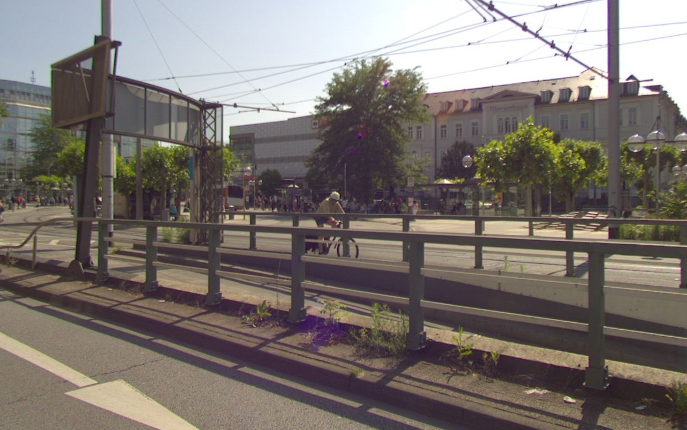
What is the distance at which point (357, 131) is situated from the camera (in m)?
49.5

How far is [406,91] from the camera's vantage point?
165 ft

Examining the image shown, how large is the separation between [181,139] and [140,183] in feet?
70.5

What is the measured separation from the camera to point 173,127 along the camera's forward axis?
42.3 ft

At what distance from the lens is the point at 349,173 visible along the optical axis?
50709 millimetres

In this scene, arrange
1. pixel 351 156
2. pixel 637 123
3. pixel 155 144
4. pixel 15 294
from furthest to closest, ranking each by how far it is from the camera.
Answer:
1. pixel 637 123
2. pixel 351 156
3. pixel 155 144
4. pixel 15 294

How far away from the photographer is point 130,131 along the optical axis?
1140 cm

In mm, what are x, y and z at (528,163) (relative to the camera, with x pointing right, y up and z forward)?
(7710, 2084, 22111)

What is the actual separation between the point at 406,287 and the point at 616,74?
12.8m

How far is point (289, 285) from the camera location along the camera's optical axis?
11.8 m

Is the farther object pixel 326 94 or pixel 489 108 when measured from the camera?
pixel 489 108

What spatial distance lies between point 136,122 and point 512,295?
8.51 m

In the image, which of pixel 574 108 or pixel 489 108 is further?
pixel 489 108

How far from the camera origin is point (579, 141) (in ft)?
226

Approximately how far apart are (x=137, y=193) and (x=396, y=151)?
2566 cm

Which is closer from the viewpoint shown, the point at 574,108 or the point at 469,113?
the point at 574,108

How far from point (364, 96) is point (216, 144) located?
37561 millimetres

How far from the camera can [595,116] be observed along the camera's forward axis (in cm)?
6743

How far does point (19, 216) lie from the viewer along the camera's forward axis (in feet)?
215

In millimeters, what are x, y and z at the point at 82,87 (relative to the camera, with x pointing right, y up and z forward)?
(-4578, 2159, 8961)

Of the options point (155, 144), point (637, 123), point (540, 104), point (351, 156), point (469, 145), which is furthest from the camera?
point (469, 145)

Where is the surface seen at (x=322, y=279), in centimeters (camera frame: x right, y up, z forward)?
(-44, -132, 1113)

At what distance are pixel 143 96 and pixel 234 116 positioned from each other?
9722mm
